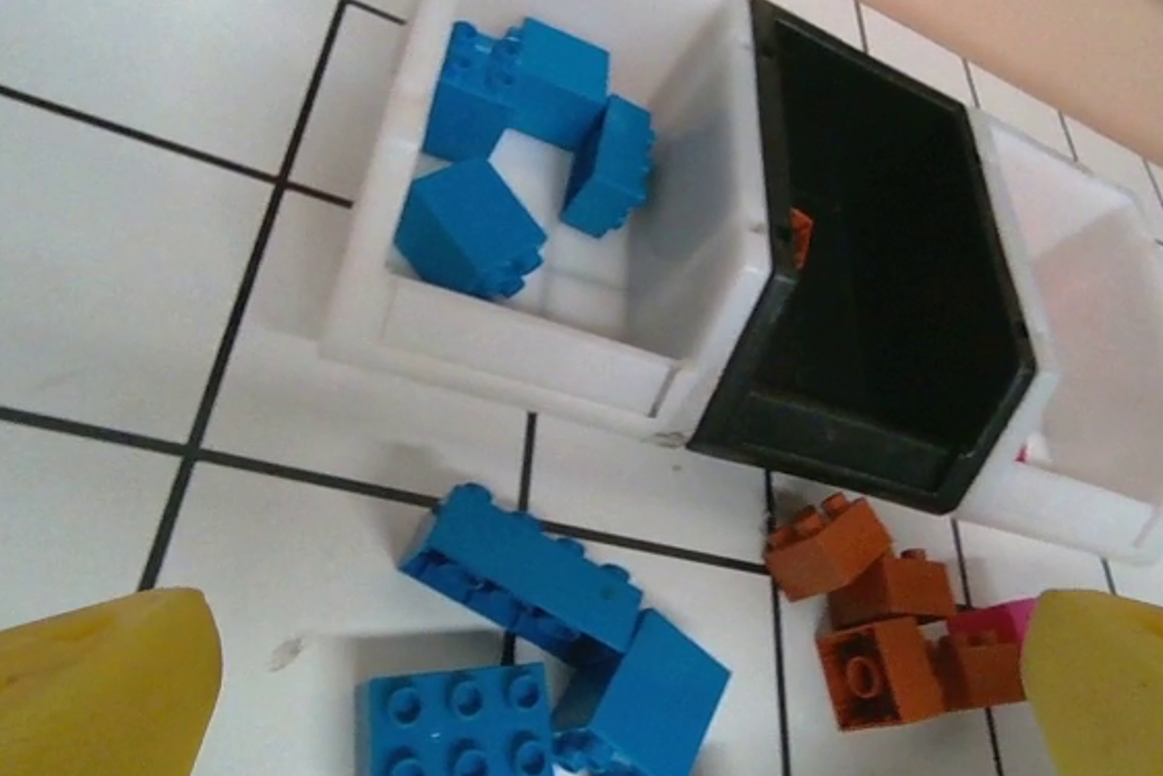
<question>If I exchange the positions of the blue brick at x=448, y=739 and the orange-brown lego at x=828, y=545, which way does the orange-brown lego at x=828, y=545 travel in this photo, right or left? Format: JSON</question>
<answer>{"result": "left"}</answer>
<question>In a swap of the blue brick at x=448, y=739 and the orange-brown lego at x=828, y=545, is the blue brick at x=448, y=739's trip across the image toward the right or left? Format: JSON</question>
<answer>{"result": "right"}</answer>
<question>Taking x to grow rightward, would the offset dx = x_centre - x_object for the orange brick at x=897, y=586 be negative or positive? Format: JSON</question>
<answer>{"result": "negative"}</answer>
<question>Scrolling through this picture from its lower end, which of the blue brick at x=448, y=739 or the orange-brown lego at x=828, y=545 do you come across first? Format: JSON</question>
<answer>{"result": "the blue brick"}</answer>
